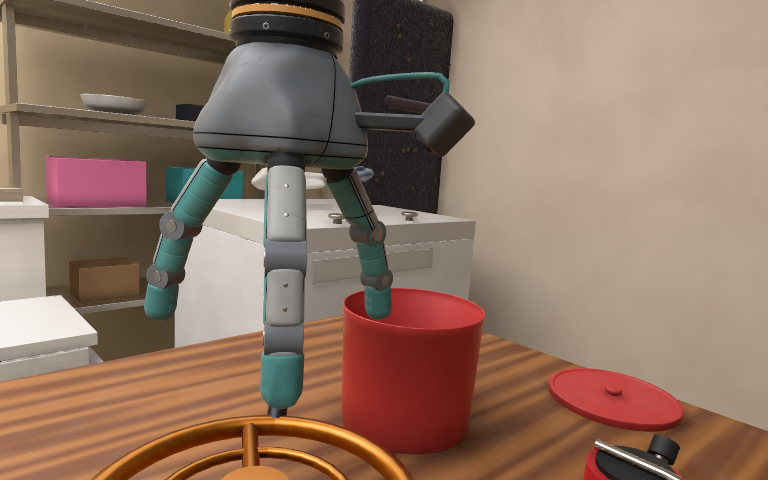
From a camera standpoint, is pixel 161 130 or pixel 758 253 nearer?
pixel 758 253

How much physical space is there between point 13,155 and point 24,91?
1.220ft

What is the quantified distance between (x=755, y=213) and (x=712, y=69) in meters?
0.44

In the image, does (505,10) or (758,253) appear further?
(505,10)

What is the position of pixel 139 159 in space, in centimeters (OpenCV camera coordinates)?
(-106.9, -35.2, 223.5)

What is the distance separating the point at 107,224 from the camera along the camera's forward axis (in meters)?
2.19

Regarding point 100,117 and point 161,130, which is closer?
point 100,117

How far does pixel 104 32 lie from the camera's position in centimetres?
192.0

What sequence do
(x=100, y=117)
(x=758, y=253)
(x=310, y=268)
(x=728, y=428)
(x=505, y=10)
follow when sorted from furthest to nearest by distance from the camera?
(x=505, y=10)
(x=100, y=117)
(x=758, y=253)
(x=310, y=268)
(x=728, y=428)

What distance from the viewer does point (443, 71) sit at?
86.01 inches

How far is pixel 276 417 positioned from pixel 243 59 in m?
0.28

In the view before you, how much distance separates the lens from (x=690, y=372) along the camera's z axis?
1587 millimetres

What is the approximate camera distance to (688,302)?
5.186 ft

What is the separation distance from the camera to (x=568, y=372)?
69.9 centimetres

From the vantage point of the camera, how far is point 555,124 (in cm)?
186.8

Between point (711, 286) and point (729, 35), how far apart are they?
730 mm

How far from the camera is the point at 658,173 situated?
1.62 m

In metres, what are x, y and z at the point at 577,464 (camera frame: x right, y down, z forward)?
(0.186, 0.216, 0.492)

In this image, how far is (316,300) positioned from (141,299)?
0.93 metres

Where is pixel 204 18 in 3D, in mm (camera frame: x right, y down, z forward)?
(-818, -1010, 2329)

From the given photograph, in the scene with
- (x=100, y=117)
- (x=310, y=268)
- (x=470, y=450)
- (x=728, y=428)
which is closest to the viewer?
(x=470, y=450)

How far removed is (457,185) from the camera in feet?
7.26

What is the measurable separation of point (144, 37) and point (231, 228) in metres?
1.07
